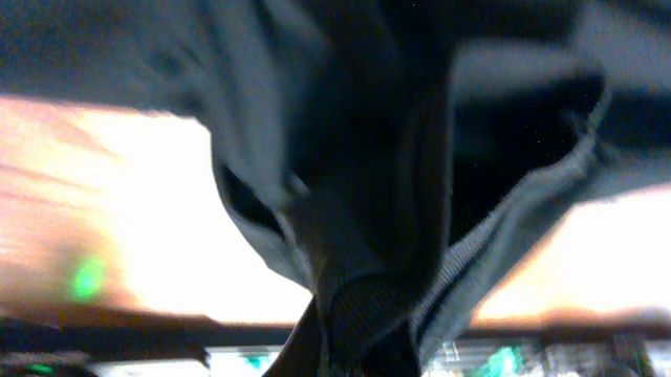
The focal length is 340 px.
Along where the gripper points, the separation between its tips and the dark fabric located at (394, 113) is 8.0 cm.
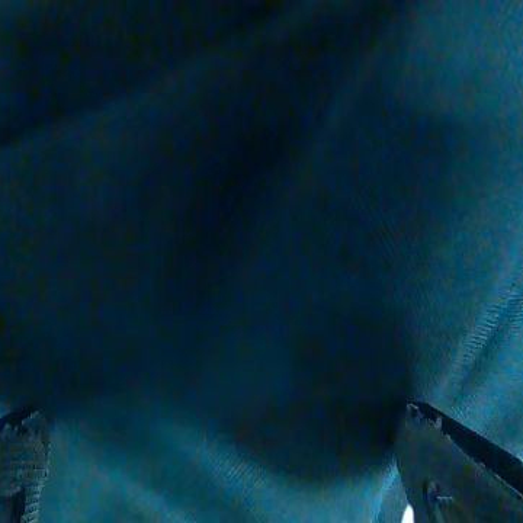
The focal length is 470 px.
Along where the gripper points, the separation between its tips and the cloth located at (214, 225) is 2.2 cm.
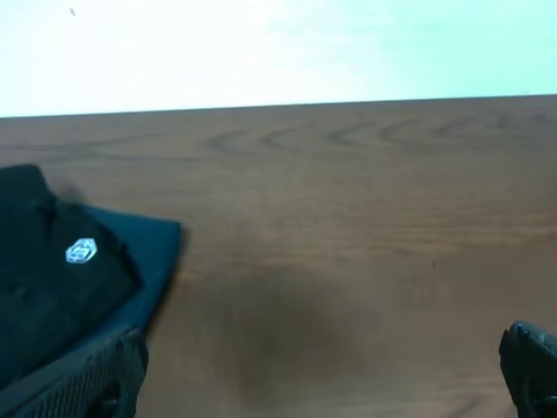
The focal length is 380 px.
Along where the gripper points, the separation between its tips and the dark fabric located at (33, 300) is 16.3 cm.
